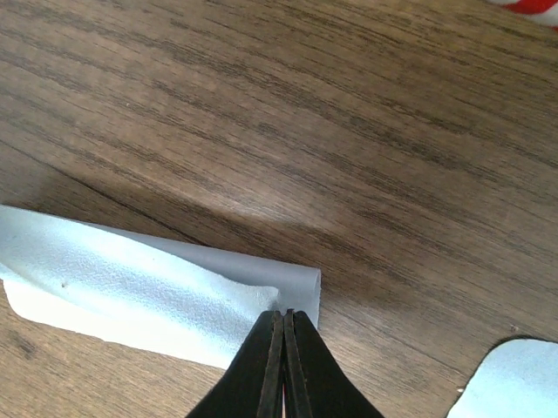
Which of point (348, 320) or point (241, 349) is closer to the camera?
point (241, 349)

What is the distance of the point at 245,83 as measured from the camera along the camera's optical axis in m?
0.109

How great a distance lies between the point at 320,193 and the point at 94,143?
86 mm

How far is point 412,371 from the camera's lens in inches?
4.55

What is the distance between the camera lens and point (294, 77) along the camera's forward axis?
0.344 feet

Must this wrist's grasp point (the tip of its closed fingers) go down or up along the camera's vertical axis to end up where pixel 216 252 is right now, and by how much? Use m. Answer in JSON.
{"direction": "up", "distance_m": 0.019}

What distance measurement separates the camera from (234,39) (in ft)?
0.350

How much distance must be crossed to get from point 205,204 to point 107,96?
5.3cm

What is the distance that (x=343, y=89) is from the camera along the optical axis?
10.2 cm

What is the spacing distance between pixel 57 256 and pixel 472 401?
15.8 centimetres

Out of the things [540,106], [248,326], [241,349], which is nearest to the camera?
[241,349]

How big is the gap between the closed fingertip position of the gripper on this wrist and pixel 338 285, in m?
0.029

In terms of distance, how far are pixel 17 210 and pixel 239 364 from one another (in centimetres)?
12.5

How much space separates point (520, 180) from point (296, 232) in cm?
6.8

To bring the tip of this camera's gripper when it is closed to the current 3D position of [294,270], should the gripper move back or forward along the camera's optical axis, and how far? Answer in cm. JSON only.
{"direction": "forward", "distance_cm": 1.8}

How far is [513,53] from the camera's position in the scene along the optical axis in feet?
0.296

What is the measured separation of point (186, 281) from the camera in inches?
4.74

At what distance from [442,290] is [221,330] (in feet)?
0.244

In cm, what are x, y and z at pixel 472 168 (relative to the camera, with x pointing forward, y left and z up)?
(9.8, -5.7, 1.2)

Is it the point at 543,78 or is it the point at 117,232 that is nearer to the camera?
the point at 543,78

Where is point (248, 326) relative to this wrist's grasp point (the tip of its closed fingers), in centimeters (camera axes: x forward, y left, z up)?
(2.1, 1.1, -0.6)

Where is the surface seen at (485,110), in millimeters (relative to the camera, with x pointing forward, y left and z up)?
(94, -58, 28)

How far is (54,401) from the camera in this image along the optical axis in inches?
6.37

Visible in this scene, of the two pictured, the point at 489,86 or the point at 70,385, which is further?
the point at 70,385

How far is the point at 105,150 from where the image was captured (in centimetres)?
12.6

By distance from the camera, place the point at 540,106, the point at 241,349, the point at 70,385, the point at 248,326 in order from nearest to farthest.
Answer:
the point at 241,349 → the point at 540,106 → the point at 248,326 → the point at 70,385

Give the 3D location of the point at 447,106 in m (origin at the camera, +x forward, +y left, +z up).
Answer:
(0.096, -0.049, 0.029)
